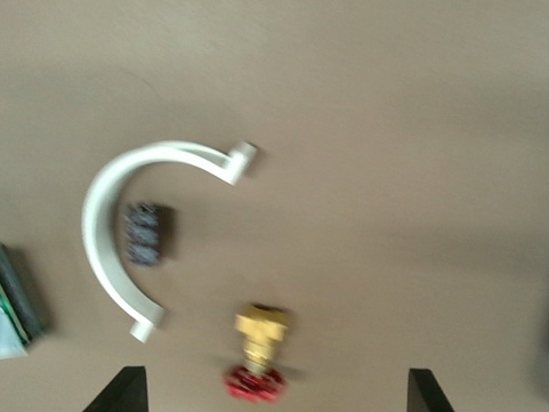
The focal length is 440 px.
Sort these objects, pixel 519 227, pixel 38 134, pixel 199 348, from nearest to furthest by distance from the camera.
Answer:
pixel 519 227, pixel 38 134, pixel 199 348

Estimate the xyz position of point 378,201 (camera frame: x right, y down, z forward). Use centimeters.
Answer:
(7.8, -0.3, 32.7)

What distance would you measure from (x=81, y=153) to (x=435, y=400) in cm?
33.9

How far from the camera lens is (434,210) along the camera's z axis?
0.319m

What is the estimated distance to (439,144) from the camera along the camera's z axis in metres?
0.305

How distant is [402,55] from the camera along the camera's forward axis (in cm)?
29.4

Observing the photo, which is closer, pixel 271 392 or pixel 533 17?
pixel 533 17

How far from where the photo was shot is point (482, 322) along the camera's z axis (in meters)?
0.336

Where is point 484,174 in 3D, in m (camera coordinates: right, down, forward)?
(0.148, -0.023, 0.303)

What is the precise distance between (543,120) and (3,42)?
40.1 cm

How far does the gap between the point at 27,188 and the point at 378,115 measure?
0.303 m

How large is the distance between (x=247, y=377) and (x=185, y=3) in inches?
11.55

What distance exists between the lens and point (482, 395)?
35.5cm

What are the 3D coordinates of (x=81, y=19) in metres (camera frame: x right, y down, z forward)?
(-0.141, -0.137, 0.340)

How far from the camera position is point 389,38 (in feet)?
0.961

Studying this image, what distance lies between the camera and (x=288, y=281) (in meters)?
0.365

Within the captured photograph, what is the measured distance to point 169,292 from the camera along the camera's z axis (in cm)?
39.6

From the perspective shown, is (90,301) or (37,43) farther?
(90,301)

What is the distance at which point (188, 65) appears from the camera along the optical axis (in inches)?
13.04

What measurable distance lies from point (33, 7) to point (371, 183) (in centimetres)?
28.3

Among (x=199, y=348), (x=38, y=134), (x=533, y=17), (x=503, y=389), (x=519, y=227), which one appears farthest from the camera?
(x=199, y=348)

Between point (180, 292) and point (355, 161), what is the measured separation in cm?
19.2

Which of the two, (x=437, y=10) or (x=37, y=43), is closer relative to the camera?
(x=437, y=10)
